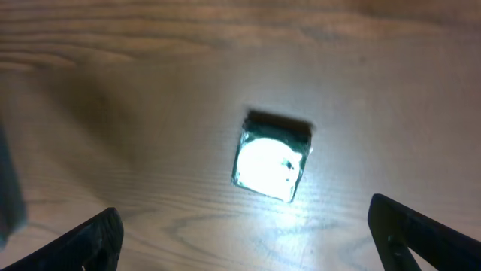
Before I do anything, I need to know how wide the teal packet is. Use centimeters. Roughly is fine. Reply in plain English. I'd put it at 6 centimetres.
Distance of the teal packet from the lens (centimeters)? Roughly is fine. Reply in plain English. About 22 centimetres from the camera.
